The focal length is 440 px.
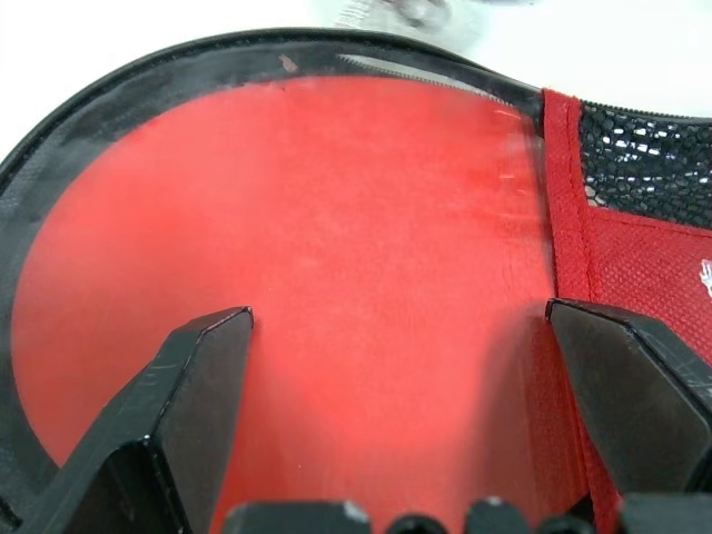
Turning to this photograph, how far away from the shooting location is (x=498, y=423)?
9.8 cm

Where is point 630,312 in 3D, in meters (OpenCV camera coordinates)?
(0.051, 0.008, 0.082)

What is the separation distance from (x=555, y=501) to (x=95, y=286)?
0.376ft

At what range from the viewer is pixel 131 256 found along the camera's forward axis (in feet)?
0.357

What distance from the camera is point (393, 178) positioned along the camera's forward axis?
124mm

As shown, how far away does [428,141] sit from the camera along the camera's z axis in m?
0.130

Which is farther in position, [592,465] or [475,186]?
[475,186]

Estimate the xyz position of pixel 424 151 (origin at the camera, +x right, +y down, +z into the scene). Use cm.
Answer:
(2.0, -3.4, 12.8)

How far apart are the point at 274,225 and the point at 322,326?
31 millimetres

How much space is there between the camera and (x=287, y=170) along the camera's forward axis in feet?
0.403

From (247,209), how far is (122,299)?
38 millimetres

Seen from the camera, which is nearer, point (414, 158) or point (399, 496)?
point (399, 496)

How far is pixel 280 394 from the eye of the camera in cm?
9.9

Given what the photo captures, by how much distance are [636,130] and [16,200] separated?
179 mm

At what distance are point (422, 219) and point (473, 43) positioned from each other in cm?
9.3

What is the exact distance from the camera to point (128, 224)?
0.112m

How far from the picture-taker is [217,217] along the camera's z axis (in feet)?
0.379

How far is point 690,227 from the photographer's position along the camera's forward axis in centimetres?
11.8

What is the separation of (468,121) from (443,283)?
55mm

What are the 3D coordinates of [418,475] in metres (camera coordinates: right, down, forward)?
(0.013, 0.045, 0.094)
